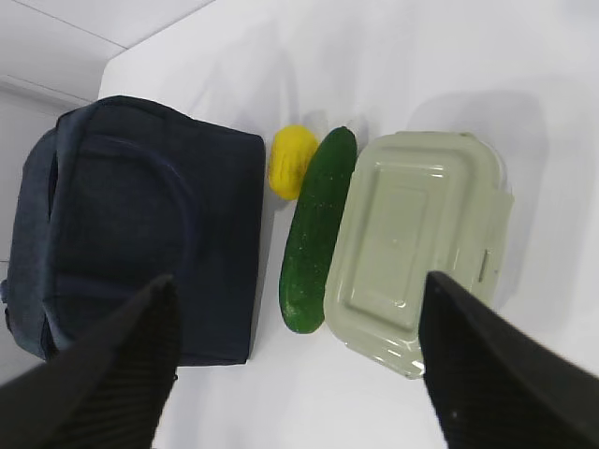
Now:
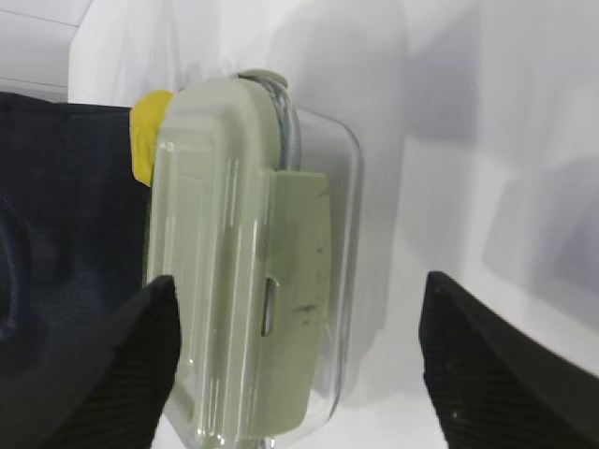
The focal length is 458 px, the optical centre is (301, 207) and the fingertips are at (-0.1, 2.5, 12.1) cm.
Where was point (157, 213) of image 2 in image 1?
[361, 209]
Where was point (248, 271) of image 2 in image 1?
[475, 245]
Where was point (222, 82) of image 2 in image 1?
[446, 136]
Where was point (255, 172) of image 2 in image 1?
[488, 190]
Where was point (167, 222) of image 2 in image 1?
[371, 215]
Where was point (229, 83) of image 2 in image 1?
[455, 137]
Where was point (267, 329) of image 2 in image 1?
[482, 278]
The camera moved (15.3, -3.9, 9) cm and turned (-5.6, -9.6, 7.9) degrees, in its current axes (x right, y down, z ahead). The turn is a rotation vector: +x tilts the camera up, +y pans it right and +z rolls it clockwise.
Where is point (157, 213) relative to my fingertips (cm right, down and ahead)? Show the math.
Same point in image 1: (361, 209)
Lens distortion: small
With the camera's turn undone = (361, 209) rotated by (5.6, 9.6, -7.9) degrees = (438, 149)
Shift in x = 438 - 157 = 281 px
Pixels from centre = 438 - 301 = 137 px
Depth = (focal length · move right - pixels from centre · move ahead) / shift = (458 · 15.3 - 137 · 9) / 281 = (7007.4 - 1233) / 281 = 5774.4 / 281 = 20.5 cm
Right of the camera = (x - centre x) · depth / focal length = (157 - 301) · 20.5 / 458 = -6.4 cm
Down from the camera = (y - centre y) · depth / focal length = (213 - 207) · 20.5 / 458 = 0.3 cm
Offset = (right, down, depth) - fingertips = (-6.4, 0.3, 20.5) - (-0.1, 2.5, 12.1) = (-6.3, -2.2, 8.4) cm
Would closing now pinch that exact spot? no
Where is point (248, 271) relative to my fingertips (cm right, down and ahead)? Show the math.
Same point in image 1: (475, 245)
Lens distortion: small
With the camera's turn undone = (475, 245) rotated by (5.6, 9.6, -7.9) degrees = (570, 170)
Shift in x = 570 - 248 = 322 px
Pixels from centre = 570 - 301 = 269 px
Depth = (focal length · move right - pixels from centre · move ahead) / shift = (458 · 15.3 - 269 · 9) / 322 = (7007.4 - 2421) / 322 = 4586.4 / 322 = 14.2 cm
Right of the camera = (x - centre x) · depth / focal length = (248 - 301) · 14.2 / 458 = -1.6 cm
Down from the camera = (y - centre y) · depth / focal length = (271 - 207) · 14.2 / 458 = 2.0 cm
Offset = (right, down, depth) - fingertips = (-1.6, 2.0, 14.2) - (-0.1, 2.5, 12.1) = (-1.5, -0.5, 2.1) cm
Would closing now pinch that exact spot? no
